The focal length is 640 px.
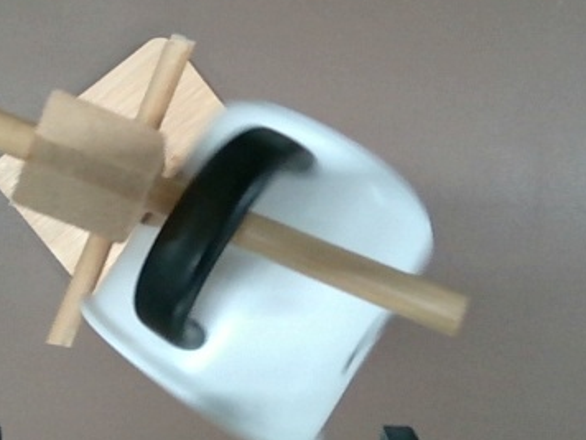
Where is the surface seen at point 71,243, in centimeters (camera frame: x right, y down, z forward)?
(-15.7, 1.6, 44.1)

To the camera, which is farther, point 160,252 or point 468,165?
point 468,165

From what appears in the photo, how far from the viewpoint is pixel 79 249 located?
442 mm

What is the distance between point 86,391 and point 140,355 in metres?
0.309

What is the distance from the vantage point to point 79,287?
23.1 centimetres

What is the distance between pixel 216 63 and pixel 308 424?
0.329 meters

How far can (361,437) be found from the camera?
0.496 meters

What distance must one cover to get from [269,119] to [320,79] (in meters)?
0.295

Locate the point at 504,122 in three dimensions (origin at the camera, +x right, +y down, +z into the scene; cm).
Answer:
(16.2, -7.5, 50.9)

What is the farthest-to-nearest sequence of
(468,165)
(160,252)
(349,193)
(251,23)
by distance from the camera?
(468,165)
(251,23)
(349,193)
(160,252)

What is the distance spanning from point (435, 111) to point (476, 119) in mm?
33

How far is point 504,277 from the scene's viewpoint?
1.684ft

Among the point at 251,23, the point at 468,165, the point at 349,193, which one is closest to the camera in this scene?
the point at 349,193

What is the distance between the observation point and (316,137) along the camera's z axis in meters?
0.182

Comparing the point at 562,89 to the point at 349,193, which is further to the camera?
the point at 562,89

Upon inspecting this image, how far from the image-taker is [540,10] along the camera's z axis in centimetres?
51.1

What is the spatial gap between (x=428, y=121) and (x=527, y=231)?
117 millimetres

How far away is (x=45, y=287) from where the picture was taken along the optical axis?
0.448 meters

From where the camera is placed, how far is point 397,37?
0.491 meters

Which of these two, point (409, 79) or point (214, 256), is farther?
point (409, 79)

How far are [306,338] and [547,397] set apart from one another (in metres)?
0.406

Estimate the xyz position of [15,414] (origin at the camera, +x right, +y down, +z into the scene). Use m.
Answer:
(-0.202, 0.142, 0.447)

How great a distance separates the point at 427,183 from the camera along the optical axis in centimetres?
49.9
